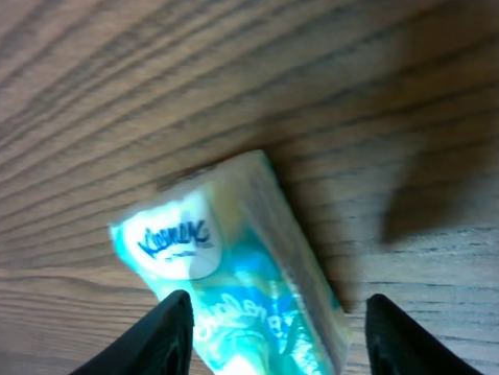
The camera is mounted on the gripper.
The side-to-side move that centers the gripper on the teal packet is 2.1 cm to the left.
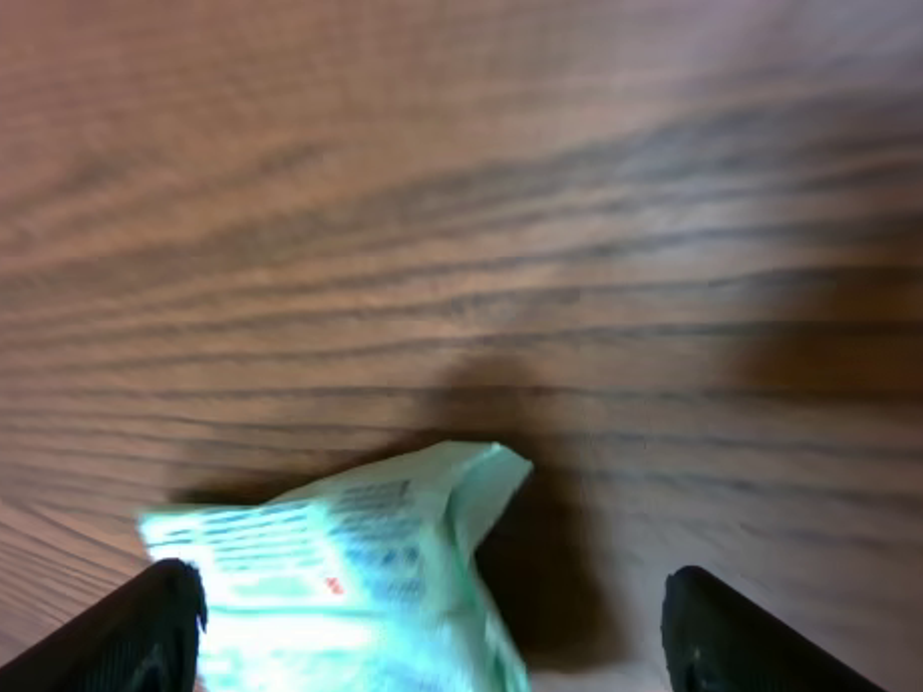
The side-to-side move that centers the gripper on the teal packet seen at x=356, y=630 is 2.1 cm to the left.
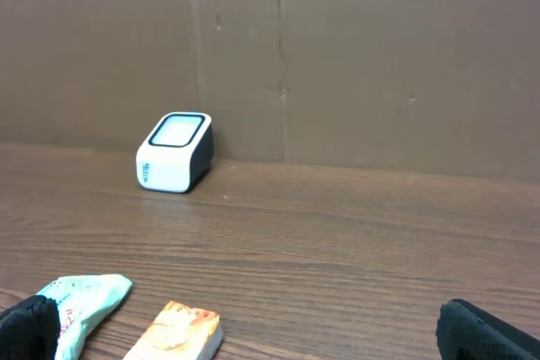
The side-to-side move that centers the gripper on the teal packet is 15.2 cm to the left.
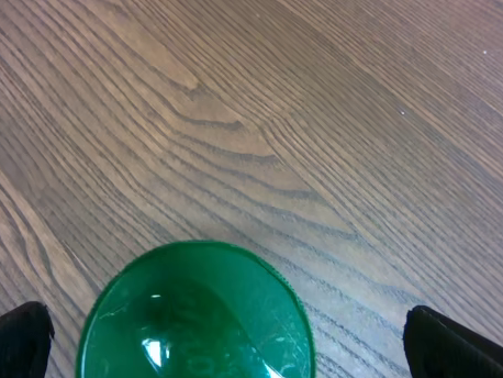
The side-to-side move that centers the gripper on the green-lidded jar seen at x=198, y=323 is 1.0 cm to the left.
